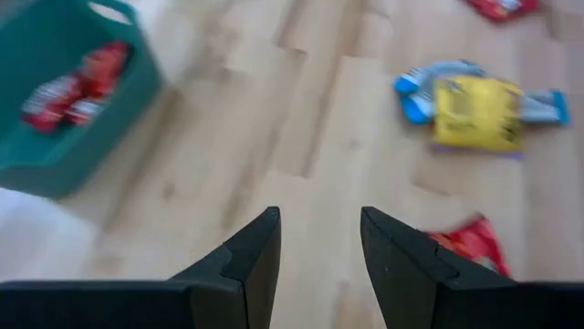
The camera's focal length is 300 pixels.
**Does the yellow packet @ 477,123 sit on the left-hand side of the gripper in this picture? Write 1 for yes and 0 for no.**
0

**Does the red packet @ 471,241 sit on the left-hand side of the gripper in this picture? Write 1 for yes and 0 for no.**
0

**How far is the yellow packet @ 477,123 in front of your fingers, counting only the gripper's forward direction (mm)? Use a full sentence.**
The fingertips would draw level with the yellow packet @ 477,123 after a forward move of 153 mm.

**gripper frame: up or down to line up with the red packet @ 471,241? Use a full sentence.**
In the end effector's frame, the vertical direction toward the red packet @ 471,241 is down.

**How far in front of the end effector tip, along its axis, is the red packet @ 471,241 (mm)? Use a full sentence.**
In the pointing direction, the distance still to close between the jaws and the red packet @ 471,241 is 90 mm.

